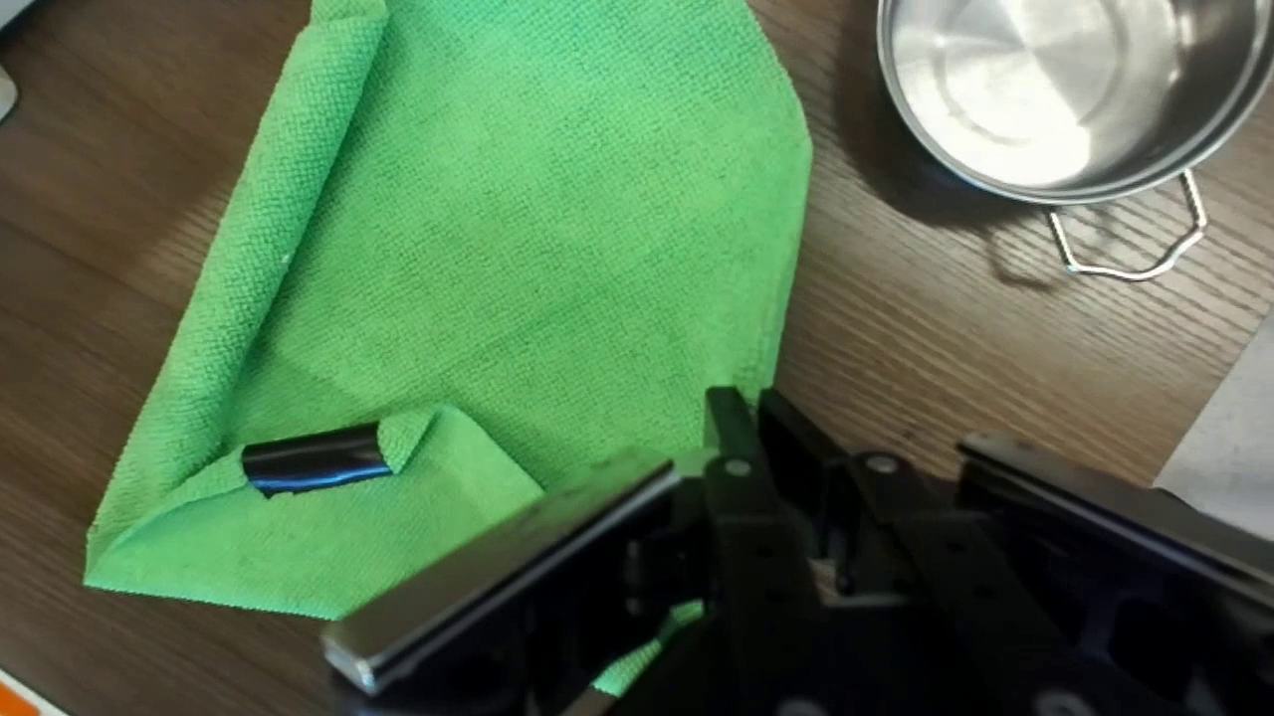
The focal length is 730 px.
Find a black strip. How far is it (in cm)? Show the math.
Position in the image: (317, 457)
Opposite edges: (245, 474), (380, 449)
Apparent size = √((380 - 245)² + (474 - 449)²) = 137 px
True size ≈ 4.4 cm
Distance from the camera = focal length × true size / apparent size = 730 × 4.4 / 137 = 23.4 cm
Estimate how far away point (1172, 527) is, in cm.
10.3
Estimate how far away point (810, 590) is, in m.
0.09
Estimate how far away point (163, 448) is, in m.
0.23
